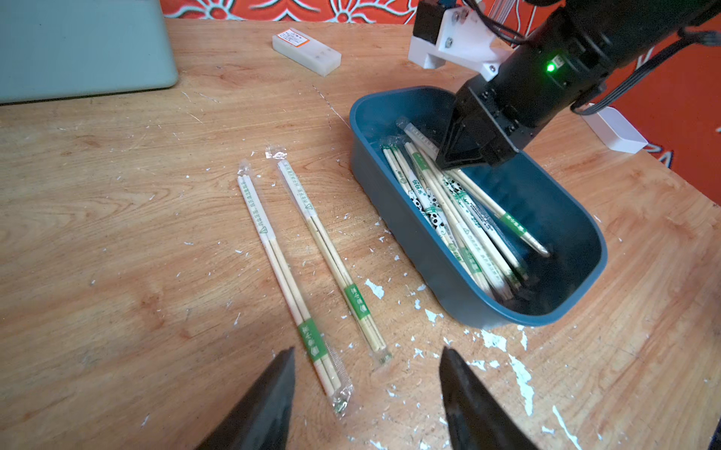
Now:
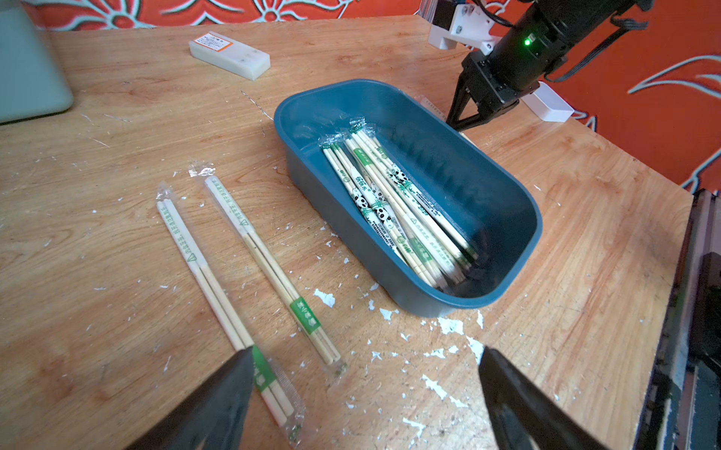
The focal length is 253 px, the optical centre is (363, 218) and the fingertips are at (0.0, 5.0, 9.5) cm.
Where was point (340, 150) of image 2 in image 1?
[399, 152]
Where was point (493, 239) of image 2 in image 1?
[547, 263]
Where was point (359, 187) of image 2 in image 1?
[415, 190]
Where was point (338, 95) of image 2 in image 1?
[405, 99]
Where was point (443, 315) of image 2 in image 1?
[487, 328]
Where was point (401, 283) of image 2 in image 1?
[454, 286]
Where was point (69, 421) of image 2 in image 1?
[160, 349]
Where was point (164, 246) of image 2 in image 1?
[240, 216]
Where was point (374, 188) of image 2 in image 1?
[429, 194]
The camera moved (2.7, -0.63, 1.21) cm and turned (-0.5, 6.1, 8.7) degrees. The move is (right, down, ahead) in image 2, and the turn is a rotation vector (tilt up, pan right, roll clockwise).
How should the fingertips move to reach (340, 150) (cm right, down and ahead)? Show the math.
Match in image 1: (399, 152)
Lens distortion: small
With the camera's turn undone = (399, 152) rotated by (0.5, -6.1, -8.7) degrees = (362, 147)
Parallax in x = 362 − 340 = 22 px
Pixels from centre = 362 − 363 = -1 px
Depth = (focal length × move right − pixels from centre × move ahead) ÷ parallax = (253 × 2.7 − (-1) × 1.21) ÷ 22 = (683.1 − (-1.21)) ÷ 22 = 684.31 ÷ 22 = 31.1 cm
Right of the camera ≈ -2.8 cm
Down from the camera ≈ -7.8 cm
Offset = (right, down, depth) − fingertips = (-2.8, -7.8, 31.1) − (0.0, 5.0, 9.5) = (-2.8, -12.8, 21.6) cm
If I closed now, would that point be between the fingertips? no
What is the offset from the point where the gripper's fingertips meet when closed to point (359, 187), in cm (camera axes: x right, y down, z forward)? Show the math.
Match in image 1: (415, 190)
Lens distortion: small
With the camera's turn undone = (415, 190) rotated by (0.5, -6.1, -8.7) degrees = (383, 183)
Parallax in x = 383 − 359 = 24 px
Pixels from centre = 383 − 363 = 20 px
Depth = (focal length × move right − pixels from centre × move ahead) ÷ parallax = (253 × 2.7 − 20 × 1.21) ÷ 24 = (683.1 − 24.2) ÷ 24 = 658.9 ÷ 24 = 27.5 cm
Right of the camera ≈ -0.4 cm
Down from the camera ≈ -3.1 cm
Offset = (right, down, depth) − fingertips = (-0.4, -3.1, 27.5) − (0.0, 5.0, 9.5) = (-0.4, -8.1, 18.0) cm
If I closed now, would that point be between the fingertips? no
